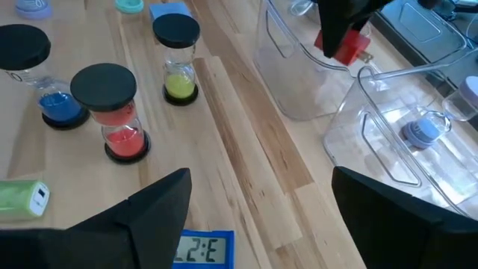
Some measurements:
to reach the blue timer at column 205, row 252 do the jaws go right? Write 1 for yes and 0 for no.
0
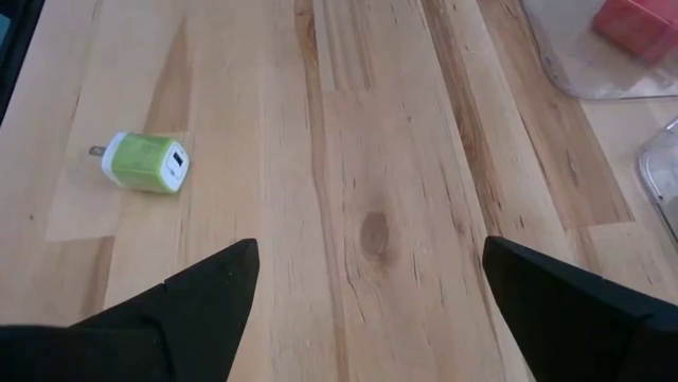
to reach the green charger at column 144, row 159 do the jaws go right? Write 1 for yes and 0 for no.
0
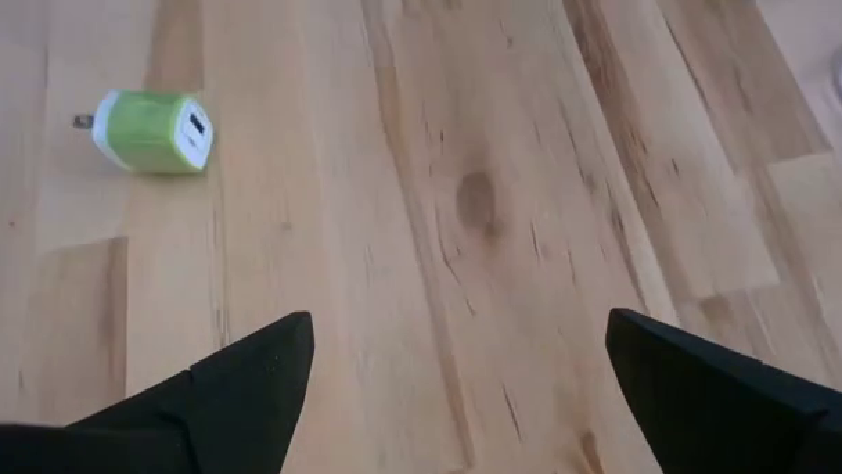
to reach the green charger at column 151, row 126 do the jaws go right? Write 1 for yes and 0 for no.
0
